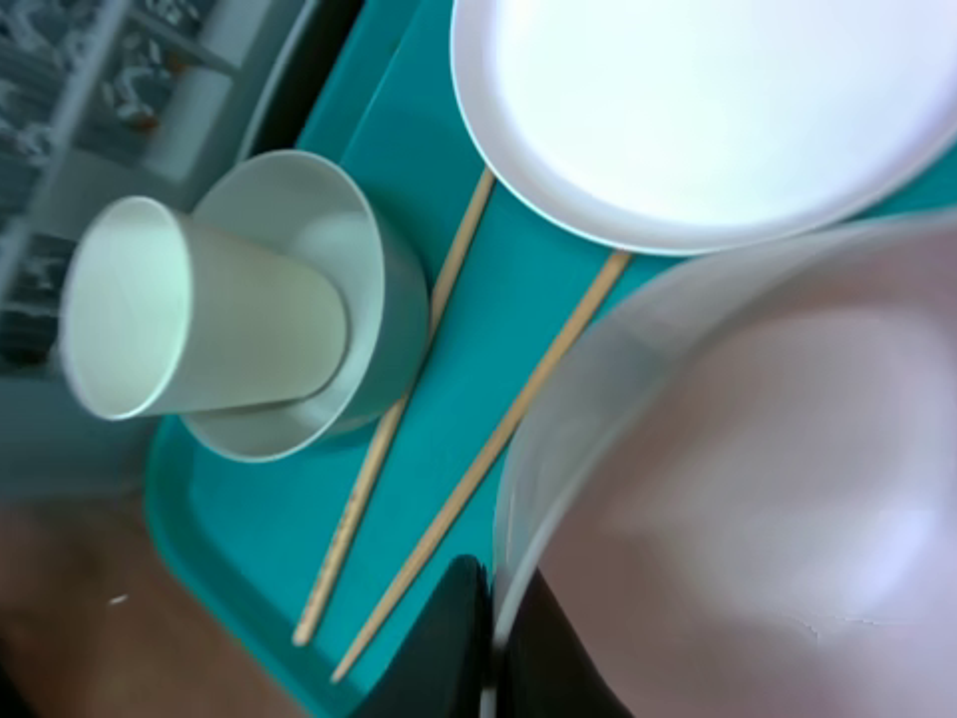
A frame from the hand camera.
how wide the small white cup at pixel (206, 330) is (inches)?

2.6 in

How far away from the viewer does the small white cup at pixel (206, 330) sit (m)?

0.208 m

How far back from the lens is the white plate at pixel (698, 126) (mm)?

227 mm

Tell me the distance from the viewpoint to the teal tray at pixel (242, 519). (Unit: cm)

30.8 cm

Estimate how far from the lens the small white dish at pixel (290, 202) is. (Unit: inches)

10.7 in

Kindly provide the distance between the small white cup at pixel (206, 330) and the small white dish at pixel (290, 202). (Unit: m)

0.085 m

